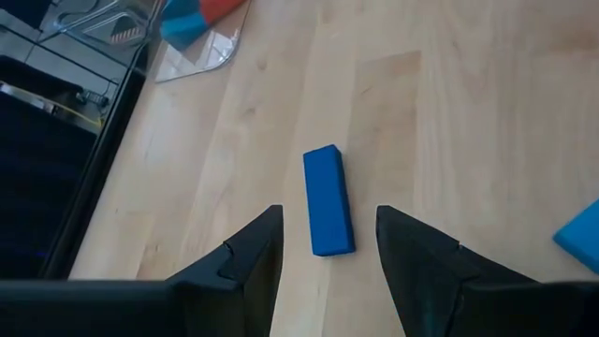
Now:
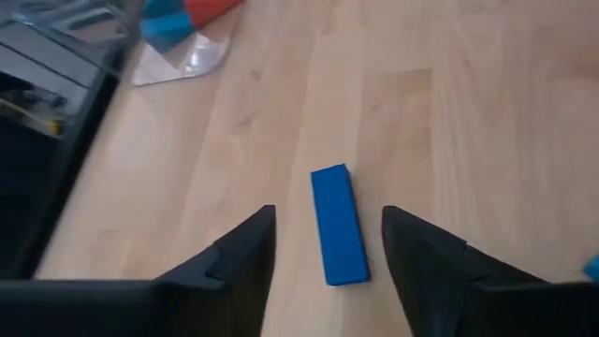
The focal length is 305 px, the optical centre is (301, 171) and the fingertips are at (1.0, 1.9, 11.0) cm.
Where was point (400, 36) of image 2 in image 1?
[393, 20]
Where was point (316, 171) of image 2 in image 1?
[308, 153]
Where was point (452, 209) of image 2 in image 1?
[432, 186]
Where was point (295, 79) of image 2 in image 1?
[296, 68]
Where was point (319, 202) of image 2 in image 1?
[310, 181]
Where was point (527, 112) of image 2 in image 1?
[510, 90]
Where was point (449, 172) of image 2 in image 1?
[431, 151]
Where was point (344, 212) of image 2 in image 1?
[331, 189]
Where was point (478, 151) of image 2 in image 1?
[460, 129]
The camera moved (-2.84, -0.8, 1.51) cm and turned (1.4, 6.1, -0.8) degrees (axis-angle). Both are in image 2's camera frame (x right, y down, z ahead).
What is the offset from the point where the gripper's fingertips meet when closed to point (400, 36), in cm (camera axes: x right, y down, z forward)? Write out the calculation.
Match in image 1: (393, 20)
Lens distortion: small
Without the rotation = (393, 20) rotated by (-1.4, -6.1, 0.8) degrees = (360, 34)
Disparity in x = 360 - 400 = -40 px
Pixels from centre = 360 - 301 = 59 px
Depth = (focal length * move right - pixels from centre * move ahead) / disparity = (305 * (-2.84) - 59 * 1.51) / (-40) = (-866.2 - 89.09) / (-40) = -955.29 / (-40) = 23.9 cm
Right of the camera ~ 7.8 cm
Down from the camera ~ -10.8 cm
Offset = (right, down, depth) - fingertips = (7.8, -10.8, 23.9) - (1.0, 1.9, 11.0) = (6.8, -12.7, 12.9) cm
Between the fingers? no
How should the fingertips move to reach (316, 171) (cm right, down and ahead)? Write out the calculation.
Match in image 1: (308, 153)
Lens distortion: small
Without the rotation = (308, 153) rotated by (-1.4, -6.1, 0.8) degrees = (276, 160)
Disparity in x = 276 - 316 = -40 px
Pixels from centre = 276 - 301 = -25 px
Depth = (focal length * move right - pixels from centre * move ahead) / disparity = (305 * (-2.84) - (-25) * 1.51) / (-40) = (-866.2 - (-37.75)) / (-40) = -828.45 / (-40) = 20.7 cm
Right of the camera = (x - centre x) * depth / focal length = (316 - 301) * 20.7 / 305 = 1.0 cm
Down from the camera = (y - centre y) * depth / focal length = (171 - 171) * 20.7 / 305 = 0.0 cm
Offset = (right, down, depth) - fingertips = (1.0, 0.0, 20.7) - (1.0, 1.9, 11.0) = (0.0, -1.9, 9.7) cm
Between the fingers? no
